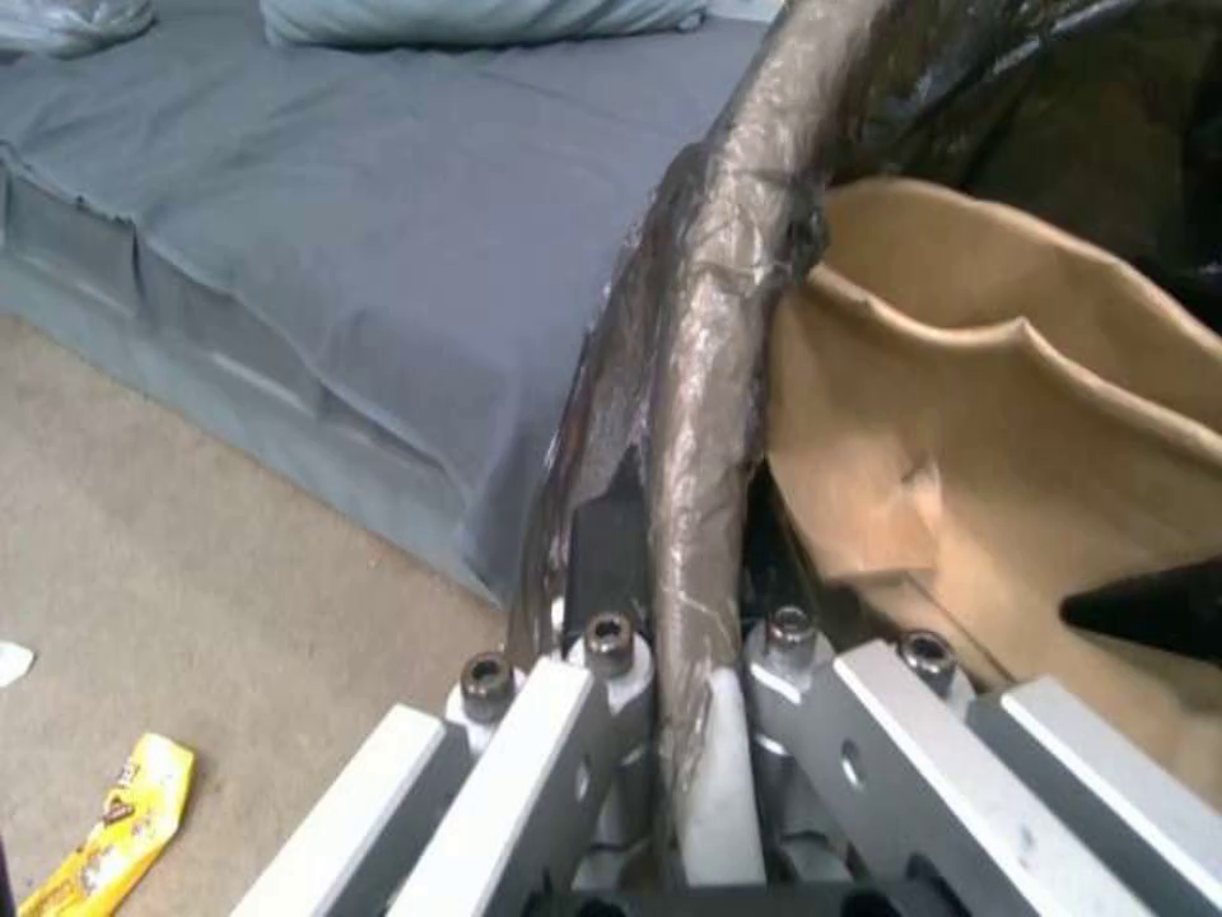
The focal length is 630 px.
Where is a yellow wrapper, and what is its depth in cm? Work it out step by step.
Location: (141, 810)
Edge pixels: (94, 826), (149, 865)
Size in the image = √((149 - 94)² + (865 - 826)²) = 67 px
Real size ≈ 6.0 cm
Depth = focal length · real size / size in the image = 630 · 6.0 / 67 = 56.4 cm
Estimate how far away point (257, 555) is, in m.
0.766
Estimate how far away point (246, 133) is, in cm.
72.1
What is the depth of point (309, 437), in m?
0.714
